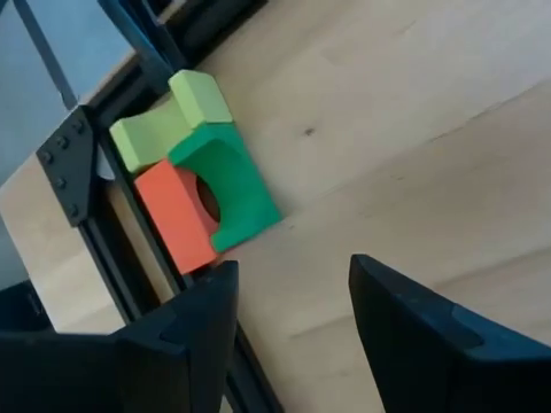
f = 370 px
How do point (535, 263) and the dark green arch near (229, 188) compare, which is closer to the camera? point (535, 263)
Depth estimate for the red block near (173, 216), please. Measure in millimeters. about 209 millimeters
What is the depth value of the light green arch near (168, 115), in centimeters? about 21.3 centimeters
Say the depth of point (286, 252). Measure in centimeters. about 22.1 centimeters
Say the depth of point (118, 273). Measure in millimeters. about 253 millimeters
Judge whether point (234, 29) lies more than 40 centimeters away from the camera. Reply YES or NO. NO
